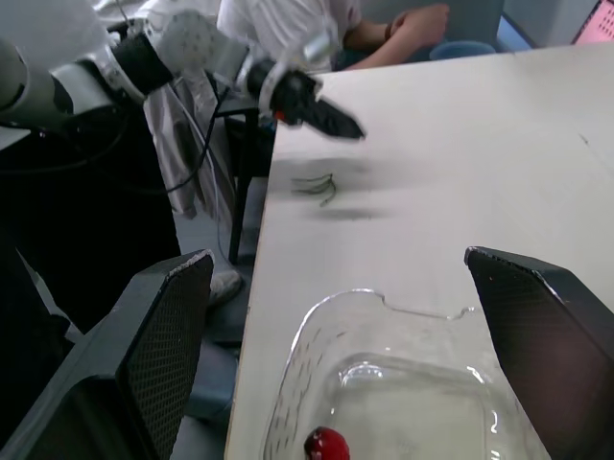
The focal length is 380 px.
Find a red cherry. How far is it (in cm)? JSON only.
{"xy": [324, 445], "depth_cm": 24.0}
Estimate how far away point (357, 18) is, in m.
0.925
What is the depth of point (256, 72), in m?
0.413
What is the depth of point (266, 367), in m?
0.313
